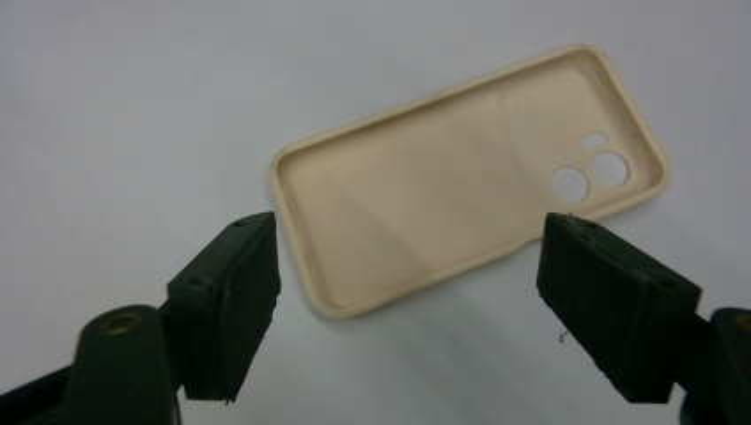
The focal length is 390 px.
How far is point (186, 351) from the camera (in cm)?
6.7
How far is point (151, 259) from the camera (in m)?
0.173
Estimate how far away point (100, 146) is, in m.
0.185
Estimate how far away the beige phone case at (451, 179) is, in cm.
18.0
